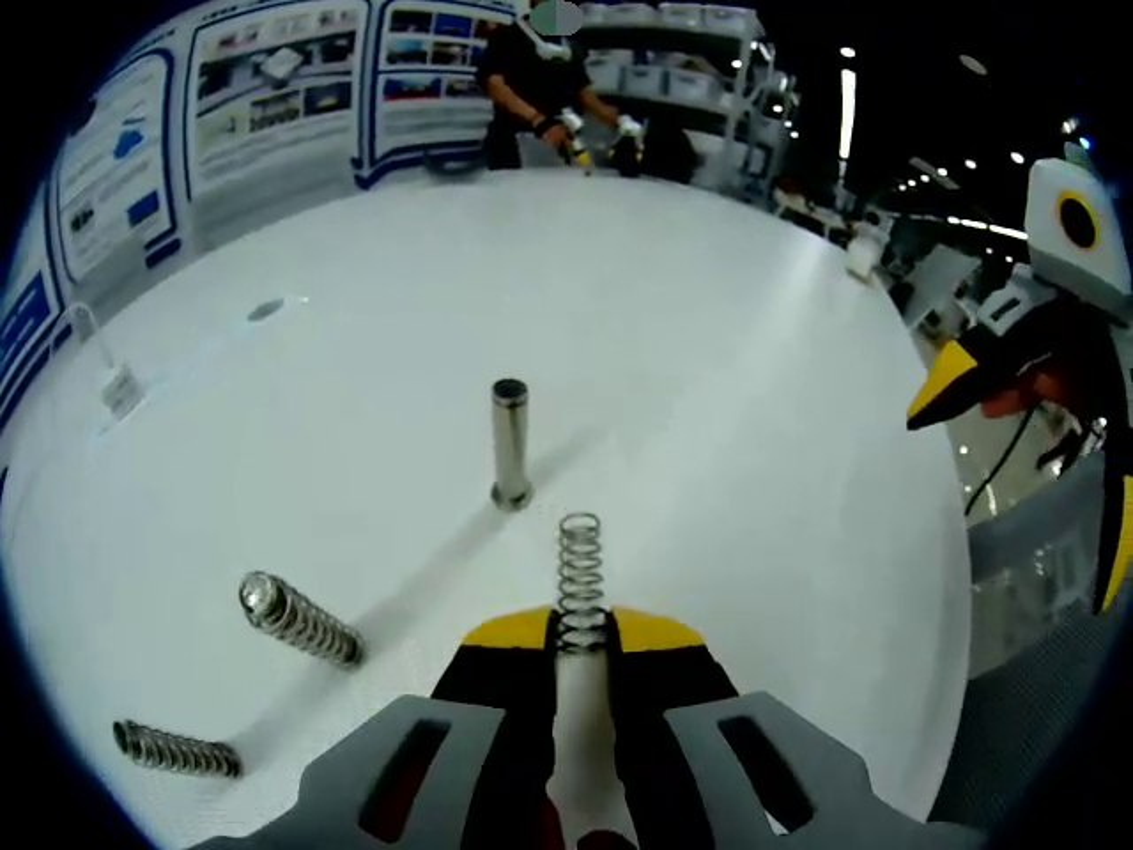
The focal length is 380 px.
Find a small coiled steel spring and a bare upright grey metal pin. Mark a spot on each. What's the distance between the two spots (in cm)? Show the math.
Small coiled steel spring: pixel (579, 564), depth ≈ 13.5 cm
Bare upright grey metal pin: pixel (510, 445), depth ≈ 12.5 cm
Gap across the image ≈ 5.1 cm
Depth gap = 13.5 - 12.5 = 1.0 cm
Total distance = √(gap across the image² + depth gap²) = √(5.1² + 1.0²) = 5.2 cm
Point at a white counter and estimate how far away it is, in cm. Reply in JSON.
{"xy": [744, 355], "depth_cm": 26.5}
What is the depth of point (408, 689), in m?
0.093
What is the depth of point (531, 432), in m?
0.181
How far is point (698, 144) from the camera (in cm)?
165.4
